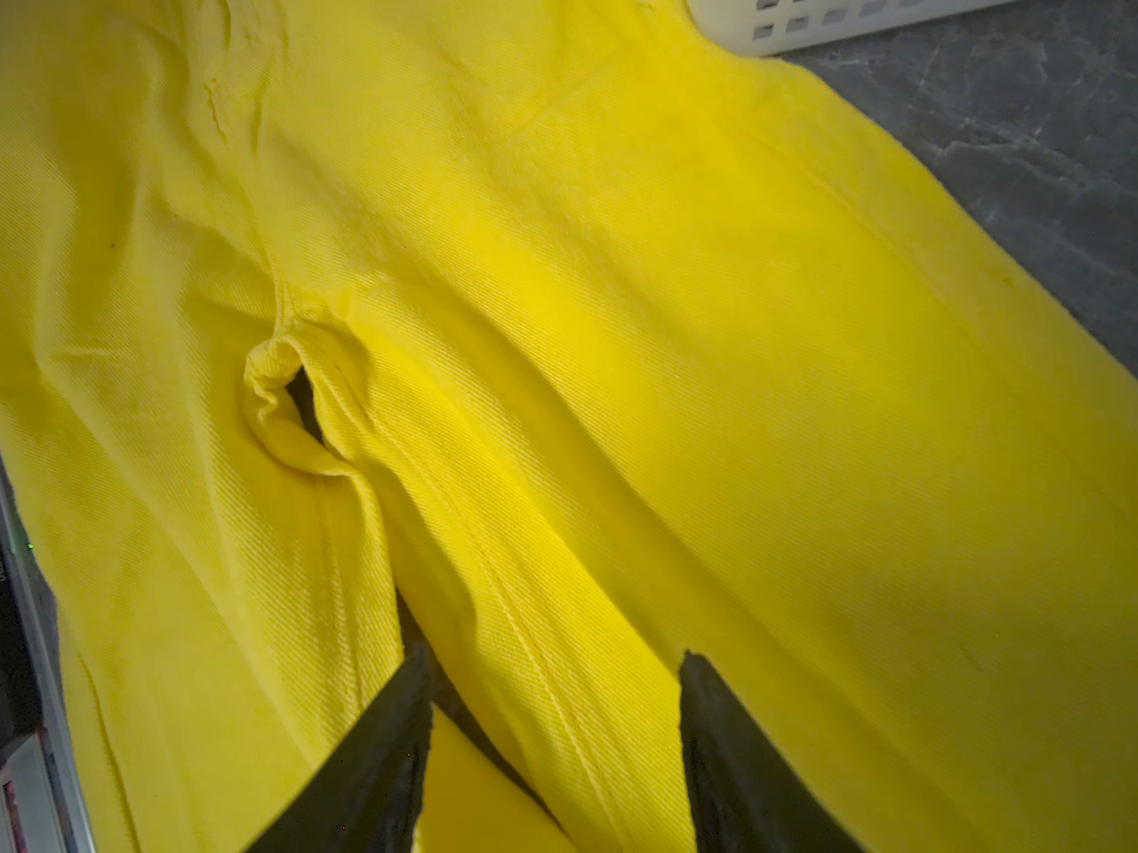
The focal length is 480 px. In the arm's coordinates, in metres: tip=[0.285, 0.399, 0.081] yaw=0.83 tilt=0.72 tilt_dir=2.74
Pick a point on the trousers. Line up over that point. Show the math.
Trousers: pixel (675, 296)
Where the gripper would land: (606, 626)
Offset right in the picture ≈ 0.027 m
Offset up in the picture ≈ 0.102 m
Picture right, in the arm's axes = (cos(yaw), sin(yaw)) = (cos(0.83), sin(0.83)) = (0.675, 0.738)
Picture up, in the arm's axes = (-sin(yaw), cos(yaw)) = (-0.738, 0.675)
Move = offset right × picture right + offset up × picture up = 0.027 × (0.675, 0.738) + 0.102 × (-0.738, 0.675) = (-0.057, 0.089) m
Goal = tip + move = (0.285, 0.399) + (-0.057, 0.089) = (0.228, 0.488) m
Length of the move = √((-0.057)² + 0.089²) = 0.106 m
Lined up before moving (within 0.02 m)? 0.106 ≥ 0.02, so no
